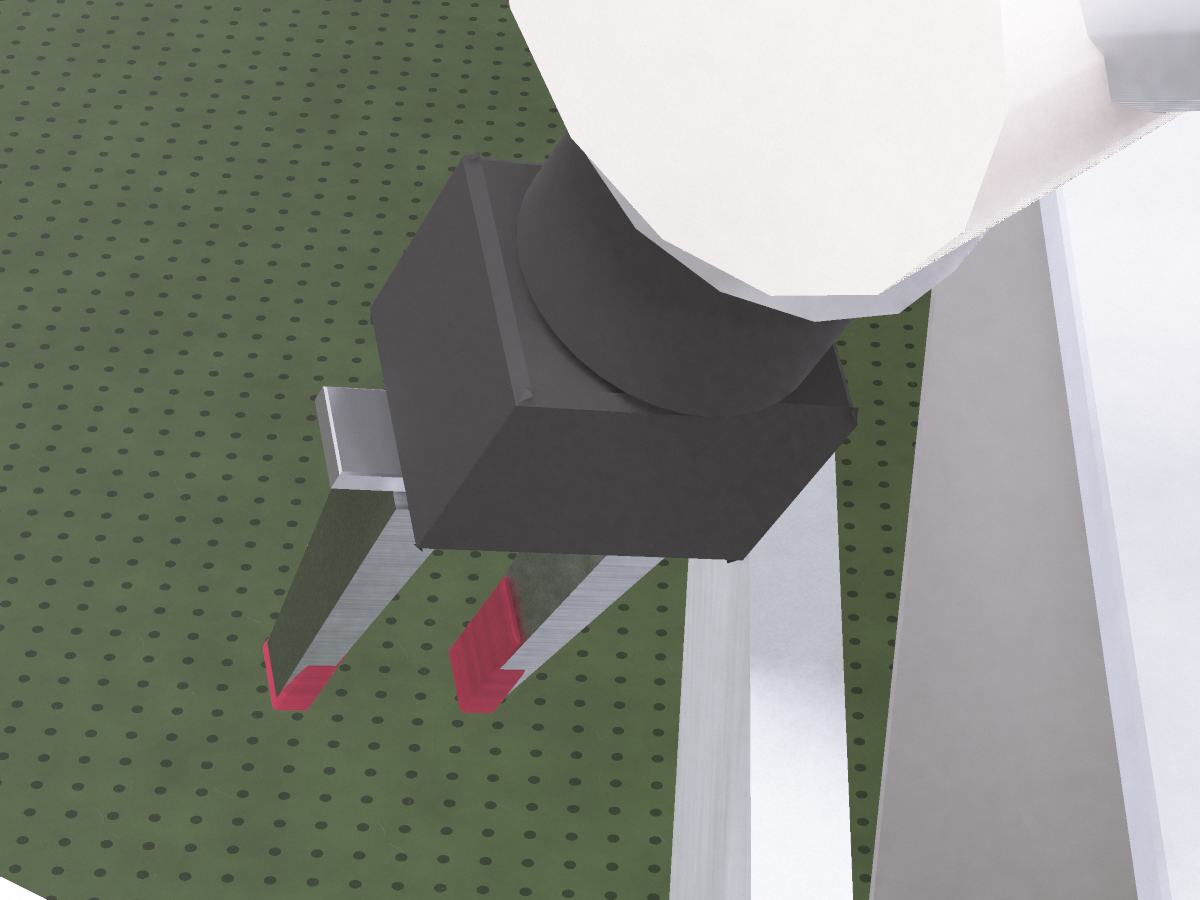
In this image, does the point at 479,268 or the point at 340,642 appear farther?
the point at 340,642

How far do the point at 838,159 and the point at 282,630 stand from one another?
0.253 meters

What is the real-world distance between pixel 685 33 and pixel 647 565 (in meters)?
0.198

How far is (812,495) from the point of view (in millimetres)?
773

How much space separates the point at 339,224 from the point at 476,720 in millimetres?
602

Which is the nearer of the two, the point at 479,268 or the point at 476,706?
the point at 479,268

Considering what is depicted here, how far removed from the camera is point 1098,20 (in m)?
0.481

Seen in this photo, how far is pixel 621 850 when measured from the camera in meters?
2.022

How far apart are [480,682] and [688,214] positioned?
225mm

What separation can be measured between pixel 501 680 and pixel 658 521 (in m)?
0.102

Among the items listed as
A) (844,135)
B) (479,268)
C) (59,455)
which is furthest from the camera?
(59,455)

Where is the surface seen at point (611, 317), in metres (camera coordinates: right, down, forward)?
(0.002, -0.023, 0.591)

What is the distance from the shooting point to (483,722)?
2.115m

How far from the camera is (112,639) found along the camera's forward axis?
2172 mm

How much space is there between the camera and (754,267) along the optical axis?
52.5 cm

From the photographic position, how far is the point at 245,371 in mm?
2427

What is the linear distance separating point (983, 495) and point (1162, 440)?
0.498 m

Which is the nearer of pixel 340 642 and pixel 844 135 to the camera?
pixel 844 135

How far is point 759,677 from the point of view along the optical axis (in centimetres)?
71.8

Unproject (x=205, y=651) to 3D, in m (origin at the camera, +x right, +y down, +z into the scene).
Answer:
(-0.253, 0.129, 2.165)

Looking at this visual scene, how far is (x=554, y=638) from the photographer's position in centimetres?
71.8

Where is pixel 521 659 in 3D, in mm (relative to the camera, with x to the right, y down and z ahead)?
(-17, 45, 726)

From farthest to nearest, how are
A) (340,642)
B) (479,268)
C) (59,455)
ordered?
(59,455) → (340,642) → (479,268)
